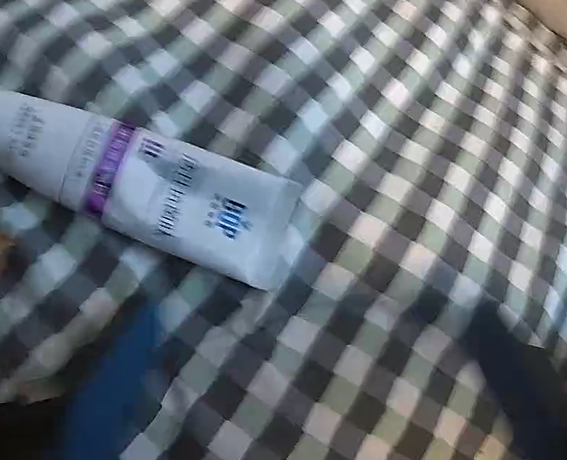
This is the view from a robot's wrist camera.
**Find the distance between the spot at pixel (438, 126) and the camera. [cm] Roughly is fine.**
16

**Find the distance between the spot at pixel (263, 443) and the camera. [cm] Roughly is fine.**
11

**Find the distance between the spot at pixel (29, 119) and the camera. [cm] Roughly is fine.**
11

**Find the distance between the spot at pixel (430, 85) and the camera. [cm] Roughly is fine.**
16

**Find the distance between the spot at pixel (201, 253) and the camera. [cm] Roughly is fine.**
12

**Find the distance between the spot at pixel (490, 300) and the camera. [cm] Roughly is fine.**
14

